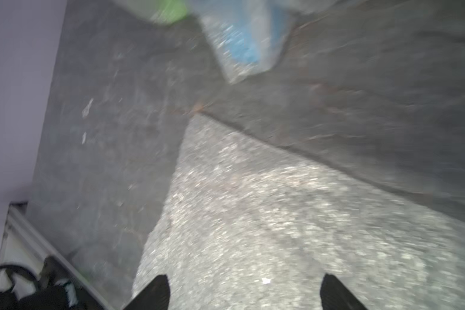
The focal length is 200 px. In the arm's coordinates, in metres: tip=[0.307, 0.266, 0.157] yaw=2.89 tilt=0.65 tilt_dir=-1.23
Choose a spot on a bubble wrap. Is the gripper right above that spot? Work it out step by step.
Bubble wrap: pixel (268, 220)
Going straight down, the gripper lands at: (294, 230)
Error right in the image ~ -0.030 m
Error up in the image ~ 0.008 m
Image right, in the arm's axes = (cos(yaw), sin(yaw)) = (cos(2.89), sin(2.89)) = (-0.969, 0.249)
Image up, in the arm's axes = (-sin(yaw), cos(yaw)) = (-0.249, -0.969)
Move = error right * image right + error up * image up = -0.030 * (-0.969, 0.249) + 0.008 * (-0.249, -0.969) = (0.027, -0.015) m
Goal = tip + move = (0.307, 0.266) + (0.027, -0.015) = (0.334, 0.251) m
Distance to move = sqrt(0.027**2 + (-0.015)**2) = 0.031 m
Lined up (within 0.02 m)? 0.031 >= 0.02, so no
